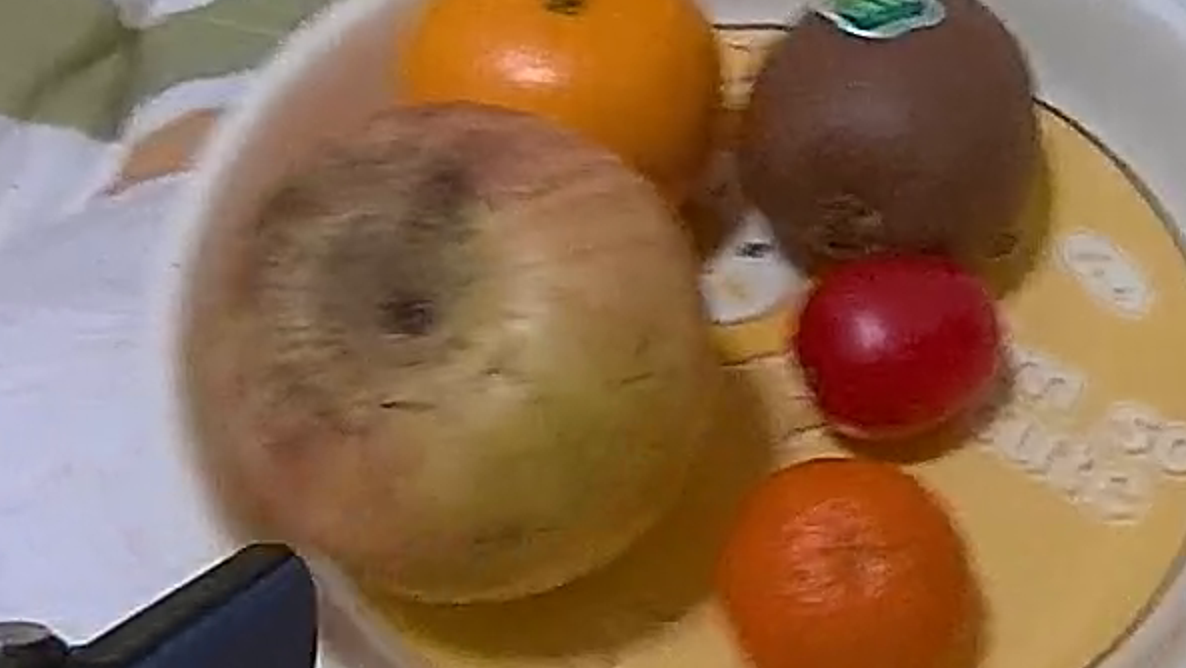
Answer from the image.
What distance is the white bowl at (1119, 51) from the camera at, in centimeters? About 28.2 centimeters from the camera.
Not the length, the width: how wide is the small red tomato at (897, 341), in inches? That'd be about 1.3 inches.
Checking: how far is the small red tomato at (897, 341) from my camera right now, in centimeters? It's 23.2 centimeters away.
